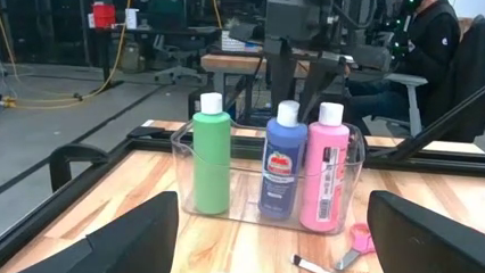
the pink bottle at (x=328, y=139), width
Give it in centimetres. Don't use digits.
Five centimetres.
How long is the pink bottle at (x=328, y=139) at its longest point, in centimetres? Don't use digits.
Seventeen centimetres.
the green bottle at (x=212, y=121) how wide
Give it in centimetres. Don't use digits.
Five centimetres.
